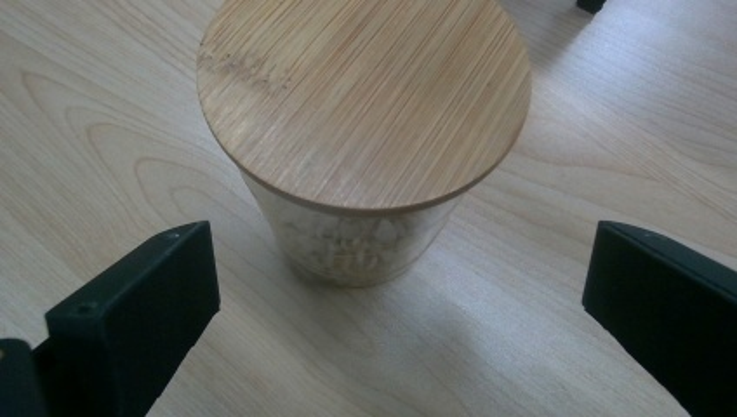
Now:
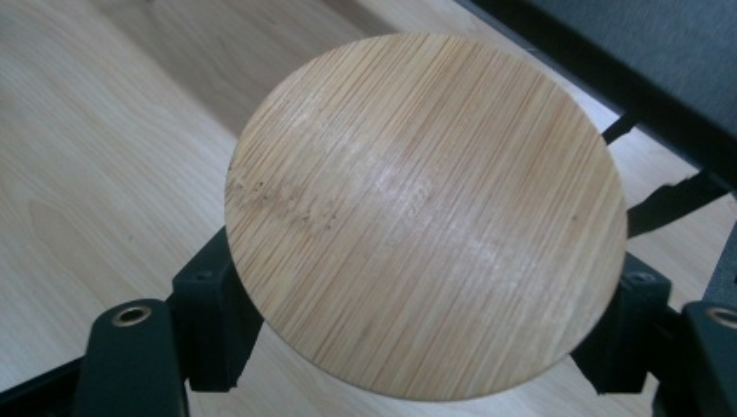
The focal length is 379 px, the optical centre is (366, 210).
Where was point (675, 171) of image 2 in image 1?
out of view
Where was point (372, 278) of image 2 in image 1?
moved
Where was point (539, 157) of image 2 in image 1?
moved
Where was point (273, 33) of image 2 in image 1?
out of view
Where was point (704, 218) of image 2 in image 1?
out of view
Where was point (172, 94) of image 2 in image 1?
out of view
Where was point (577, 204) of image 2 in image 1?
moved
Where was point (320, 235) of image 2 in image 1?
moved
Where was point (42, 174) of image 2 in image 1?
out of view
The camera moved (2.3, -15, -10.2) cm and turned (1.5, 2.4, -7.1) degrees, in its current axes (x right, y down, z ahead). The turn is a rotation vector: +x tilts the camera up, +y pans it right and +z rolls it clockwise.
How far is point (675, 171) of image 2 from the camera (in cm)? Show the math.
Match in image 1: out of view, so can't triangulate
Depth ≈ 38.5 cm
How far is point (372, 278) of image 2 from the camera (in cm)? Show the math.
Match in image 1: it moved, so can't triangulate
Depth ≈ 5.1 cm
